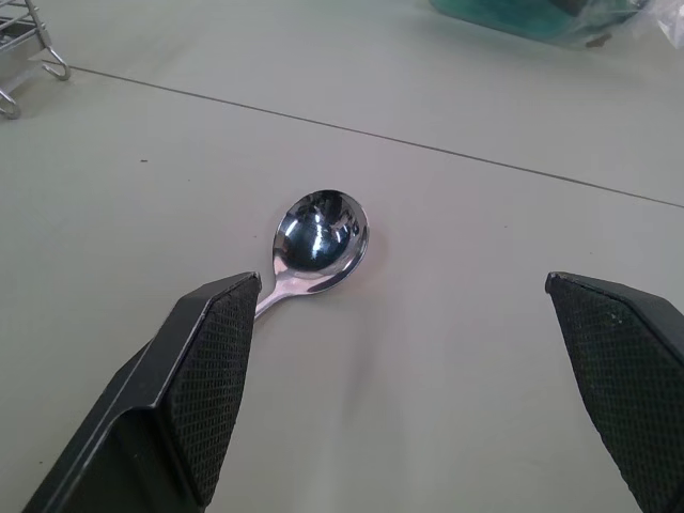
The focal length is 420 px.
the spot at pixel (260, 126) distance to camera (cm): 26.8
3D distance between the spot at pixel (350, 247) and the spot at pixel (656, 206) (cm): 20.6
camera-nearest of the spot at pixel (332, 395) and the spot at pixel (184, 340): spot at pixel (184, 340)
